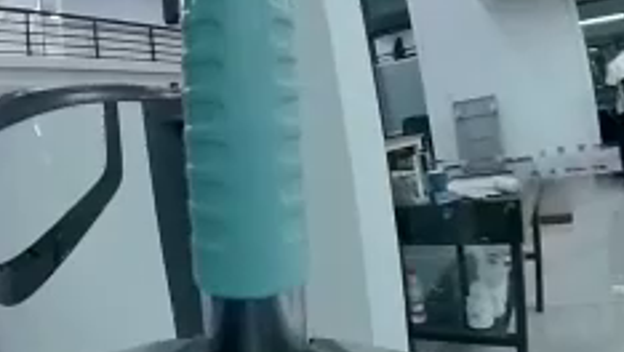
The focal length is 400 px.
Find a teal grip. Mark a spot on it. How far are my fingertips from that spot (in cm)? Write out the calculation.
Where the fingertips would meet: at (244, 329), depth ≈ 10.7 cm
Teal grip: at (241, 30), depth ≈ 8.4 cm
Forward = object depth - fingertip depth = 8.4 - 10.7 = -2.3 cm
Right of the fingertips ≈ 0.1 cm
Down from the fingertips ≈ -7.6 cm
Straight-line distance = √(forward² + right² + down²) = √((-2.3)² + 0.1² + (-7.6)²) = 7.9 cm
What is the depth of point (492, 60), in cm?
523.9
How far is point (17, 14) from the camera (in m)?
5.89
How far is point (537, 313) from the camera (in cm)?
190.4
